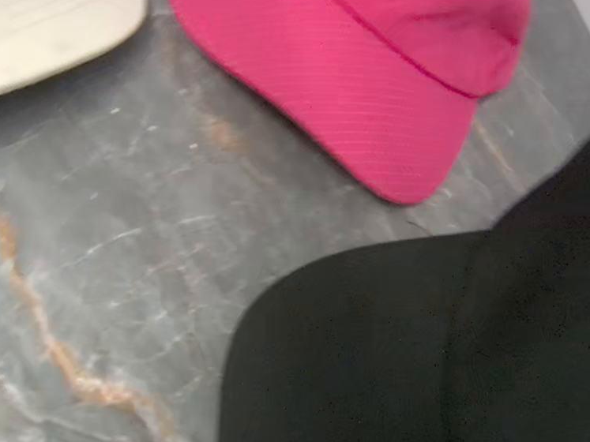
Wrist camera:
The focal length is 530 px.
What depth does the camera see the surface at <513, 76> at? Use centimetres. 37.5 centimetres
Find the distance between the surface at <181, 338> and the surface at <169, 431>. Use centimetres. 3.0 centimetres
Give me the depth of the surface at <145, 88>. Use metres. 0.223 metres
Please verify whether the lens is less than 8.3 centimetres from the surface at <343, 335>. No
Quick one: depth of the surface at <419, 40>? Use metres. 0.279 metres
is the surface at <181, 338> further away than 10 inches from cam No
